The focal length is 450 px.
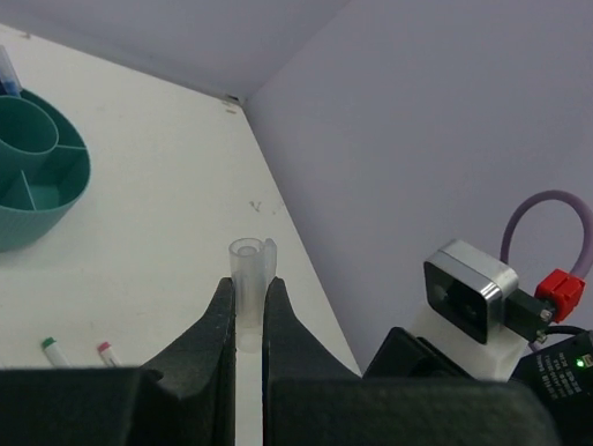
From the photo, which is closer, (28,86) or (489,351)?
(489,351)

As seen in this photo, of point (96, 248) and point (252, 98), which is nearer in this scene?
point (96, 248)

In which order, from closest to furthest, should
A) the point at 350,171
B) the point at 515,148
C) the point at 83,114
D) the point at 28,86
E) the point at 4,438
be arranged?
the point at 4,438 < the point at 28,86 < the point at 83,114 < the point at 515,148 < the point at 350,171

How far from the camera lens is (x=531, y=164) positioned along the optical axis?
2.290 ft

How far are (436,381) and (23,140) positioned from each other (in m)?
0.466

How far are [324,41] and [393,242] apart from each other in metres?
0.433

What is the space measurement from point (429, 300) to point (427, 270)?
2.2 centimetres

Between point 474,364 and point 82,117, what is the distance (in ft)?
1.895

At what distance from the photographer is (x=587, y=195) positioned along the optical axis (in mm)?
654

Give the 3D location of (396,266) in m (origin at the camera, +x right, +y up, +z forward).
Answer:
(0.177, -0.078, 0.808)

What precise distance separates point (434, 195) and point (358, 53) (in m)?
0.319

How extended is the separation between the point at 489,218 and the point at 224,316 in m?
0.695

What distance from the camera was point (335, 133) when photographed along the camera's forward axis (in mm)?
897

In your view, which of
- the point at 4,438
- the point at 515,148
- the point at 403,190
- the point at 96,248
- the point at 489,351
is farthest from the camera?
the point at 403,190

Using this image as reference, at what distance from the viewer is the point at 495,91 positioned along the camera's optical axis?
0.735 m

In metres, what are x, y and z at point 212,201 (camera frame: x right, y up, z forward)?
(-0.136, 0.034, 0.726)

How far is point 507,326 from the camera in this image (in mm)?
230

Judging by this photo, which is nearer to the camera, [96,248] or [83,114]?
[96,248]

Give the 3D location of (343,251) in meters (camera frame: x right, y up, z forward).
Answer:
(0.089, -0.055, 0.869)

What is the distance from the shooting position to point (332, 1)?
2.862ft

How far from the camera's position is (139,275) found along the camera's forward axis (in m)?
0.539

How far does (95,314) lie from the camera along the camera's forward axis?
468 mm

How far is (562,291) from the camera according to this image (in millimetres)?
219
